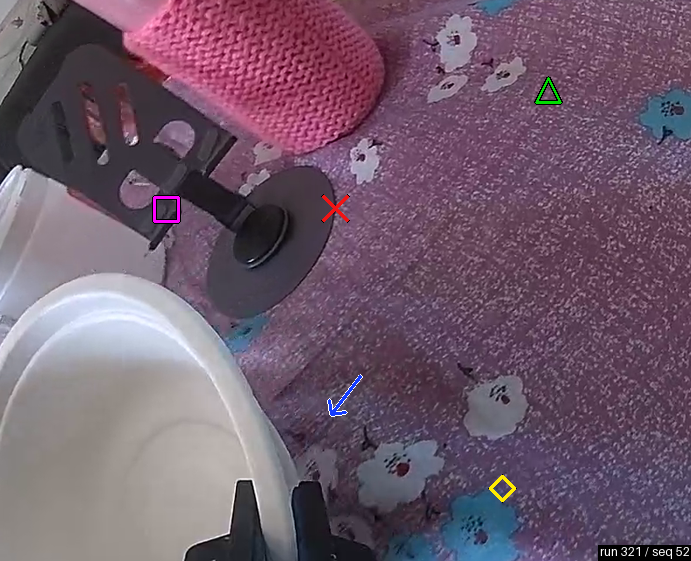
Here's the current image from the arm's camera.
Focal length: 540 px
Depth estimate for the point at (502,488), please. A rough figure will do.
14 cm

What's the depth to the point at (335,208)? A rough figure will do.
24 cm

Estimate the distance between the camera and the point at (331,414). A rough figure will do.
19 cm

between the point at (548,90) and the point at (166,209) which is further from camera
the point at (166,209)

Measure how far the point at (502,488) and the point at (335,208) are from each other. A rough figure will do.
14 cm

